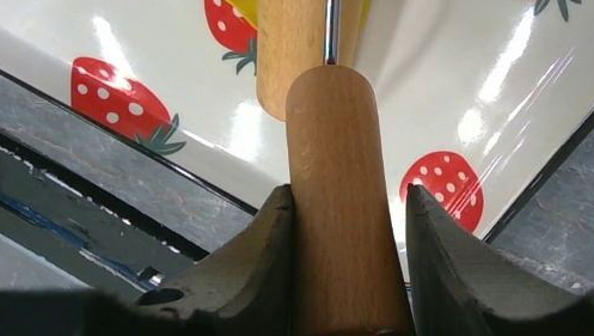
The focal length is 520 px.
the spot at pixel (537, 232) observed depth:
26 cm
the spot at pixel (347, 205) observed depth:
12 cm
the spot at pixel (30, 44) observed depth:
33 cm
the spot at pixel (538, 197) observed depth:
24 cm
